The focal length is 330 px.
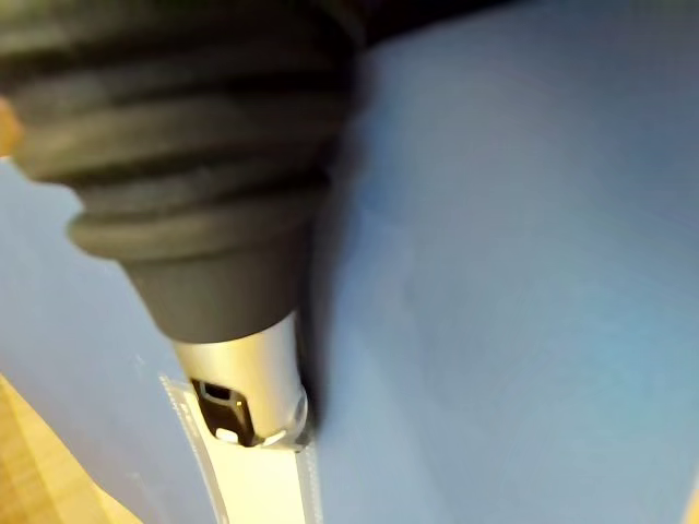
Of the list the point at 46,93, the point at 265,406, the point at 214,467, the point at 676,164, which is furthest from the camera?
the point at 214,467

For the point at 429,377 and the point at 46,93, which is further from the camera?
the point at 429,377

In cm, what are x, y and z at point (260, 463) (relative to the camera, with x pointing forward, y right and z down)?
(14.7, -3.6, 8.4)

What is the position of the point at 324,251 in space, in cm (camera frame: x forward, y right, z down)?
(10.4, -0.5, -0.7)

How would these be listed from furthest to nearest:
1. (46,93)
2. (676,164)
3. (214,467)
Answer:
(214,467) > (676,164) > (46,93)

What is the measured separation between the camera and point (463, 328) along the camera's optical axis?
0.337 ft

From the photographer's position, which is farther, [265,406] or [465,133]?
[265,406]

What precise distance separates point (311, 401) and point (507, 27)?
137 mm

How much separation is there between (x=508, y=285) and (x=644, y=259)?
0.095 ft

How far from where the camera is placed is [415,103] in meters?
0.075

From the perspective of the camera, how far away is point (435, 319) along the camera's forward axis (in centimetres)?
10.4

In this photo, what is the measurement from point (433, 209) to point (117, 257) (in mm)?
75

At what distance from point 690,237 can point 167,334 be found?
0.413 ft

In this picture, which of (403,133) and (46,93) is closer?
(46,93)

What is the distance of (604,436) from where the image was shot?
8.2 cm

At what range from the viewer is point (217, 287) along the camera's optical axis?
7.5cm

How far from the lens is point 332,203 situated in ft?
0.299

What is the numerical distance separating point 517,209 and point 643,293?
28 mm

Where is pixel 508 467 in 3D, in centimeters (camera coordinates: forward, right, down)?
(10.8, 5.5, 6.4)

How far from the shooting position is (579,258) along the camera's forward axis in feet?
0.214

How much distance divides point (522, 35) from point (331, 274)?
0.247 feet

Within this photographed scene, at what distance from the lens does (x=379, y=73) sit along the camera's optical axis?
0.066 meters

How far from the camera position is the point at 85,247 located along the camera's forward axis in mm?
68
